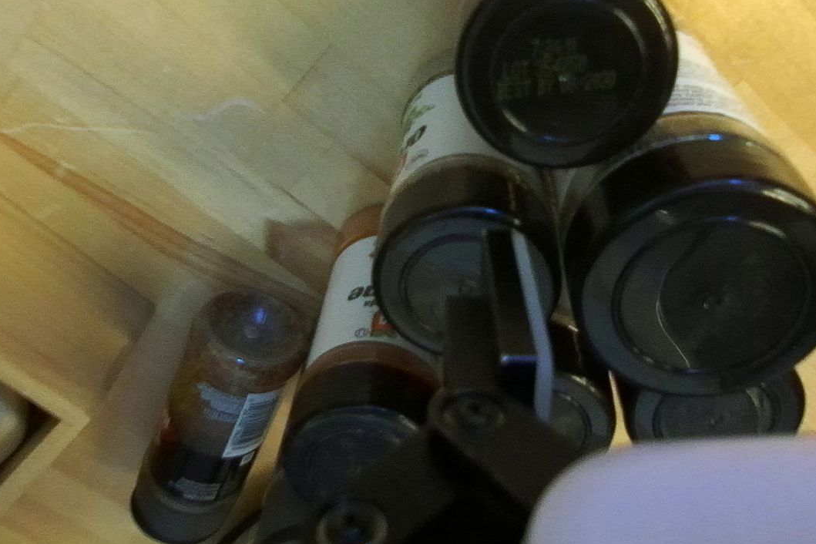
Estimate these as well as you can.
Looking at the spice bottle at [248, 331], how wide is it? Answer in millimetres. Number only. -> 39
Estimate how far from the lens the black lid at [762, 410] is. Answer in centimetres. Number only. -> 20.2
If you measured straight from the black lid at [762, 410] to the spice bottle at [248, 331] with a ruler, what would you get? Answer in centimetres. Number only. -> 18.0
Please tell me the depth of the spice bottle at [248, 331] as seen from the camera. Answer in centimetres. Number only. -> 30.2
